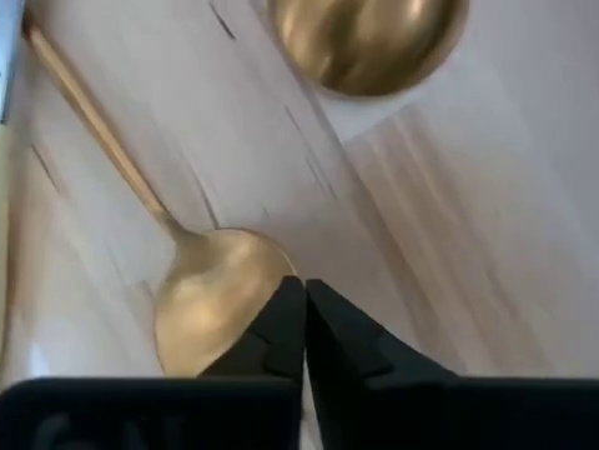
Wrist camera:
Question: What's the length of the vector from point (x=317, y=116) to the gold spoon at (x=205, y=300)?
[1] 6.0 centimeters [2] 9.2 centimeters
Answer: 1

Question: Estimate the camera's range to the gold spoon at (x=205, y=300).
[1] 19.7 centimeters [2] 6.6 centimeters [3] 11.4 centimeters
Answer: 3

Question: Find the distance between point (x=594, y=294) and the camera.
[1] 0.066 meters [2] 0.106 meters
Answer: 2

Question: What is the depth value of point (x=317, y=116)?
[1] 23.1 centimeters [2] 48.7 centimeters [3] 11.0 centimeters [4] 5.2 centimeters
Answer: 3

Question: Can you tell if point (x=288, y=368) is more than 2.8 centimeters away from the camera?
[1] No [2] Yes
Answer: 2

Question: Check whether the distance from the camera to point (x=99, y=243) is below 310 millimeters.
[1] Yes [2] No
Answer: 1

